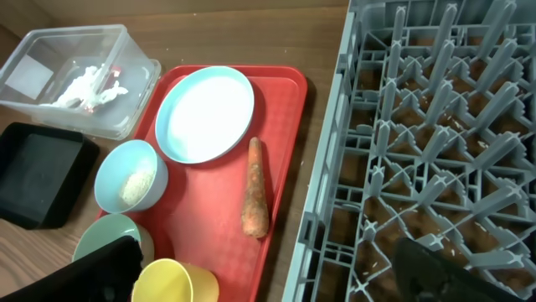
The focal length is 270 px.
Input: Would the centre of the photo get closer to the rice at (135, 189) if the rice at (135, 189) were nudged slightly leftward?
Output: no
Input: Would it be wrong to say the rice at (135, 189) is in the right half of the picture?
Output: yes
